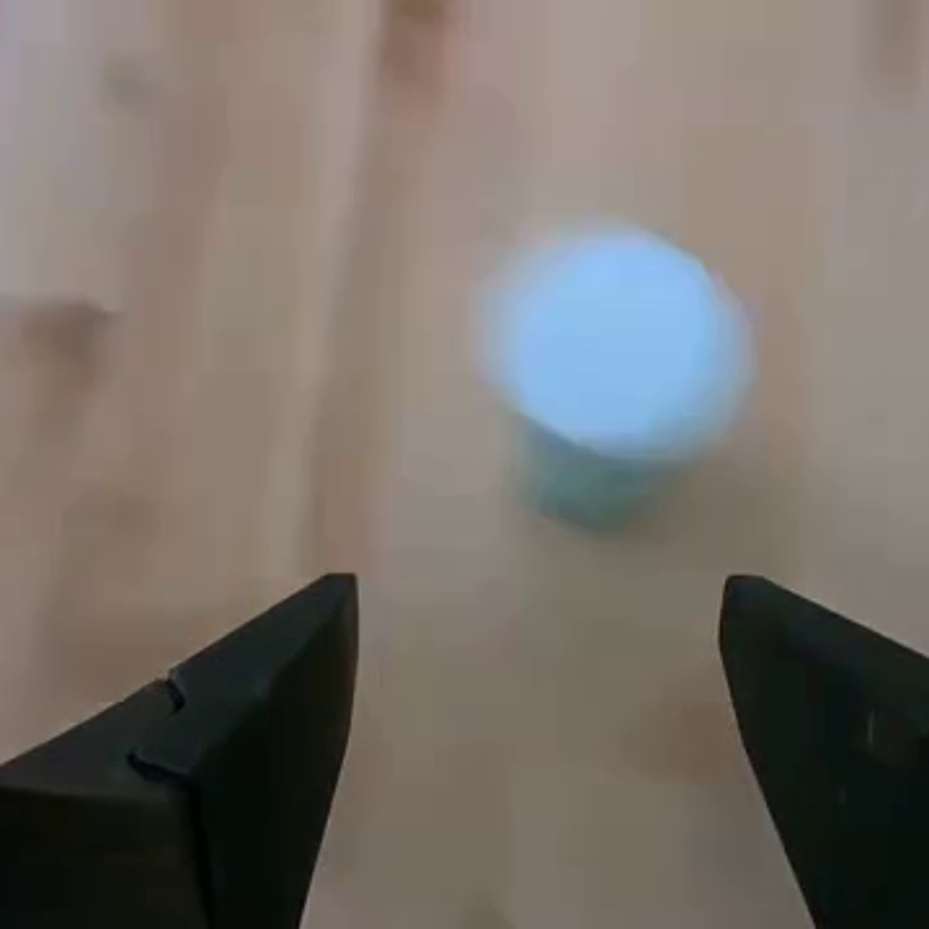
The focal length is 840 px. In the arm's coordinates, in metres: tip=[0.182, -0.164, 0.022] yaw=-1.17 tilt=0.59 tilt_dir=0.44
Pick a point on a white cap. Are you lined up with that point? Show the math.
White cap: at (612, 367)
Spot straight below the gripper: (544, 631)
Offset right in the picture ≈ 0.006 m
Offset up in the picture ≈ 0.027 m
Picture right, in the arm's axes = (cos(yaw), sin(yaw)) = (cos(-1.17), sin(-1.17)) = (0.390, -0.921)
Picture up, in the arm's axes = (-sin(yaw), cos(yaw)) = (0.921, 0.390)
Move = offset right × picture right + offset up × picture up = 0.006 × (0.390, -0.921) + 0.027 × (0.921, 0.390) = (0.027, 0.005) m
Goal = tip + move = (0.182, -0.164) + (0.027, 0.005) = (0.209, -0.159) m
Distance to move = √(0.027² + 0.005²) = 0.027 m
Lined up (within 0.02 m)? 0.027 ≥ 0.02, so no
